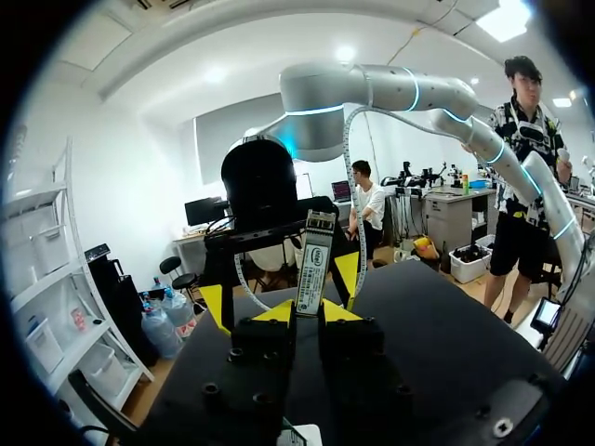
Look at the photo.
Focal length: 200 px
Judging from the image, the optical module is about 6 cm long.
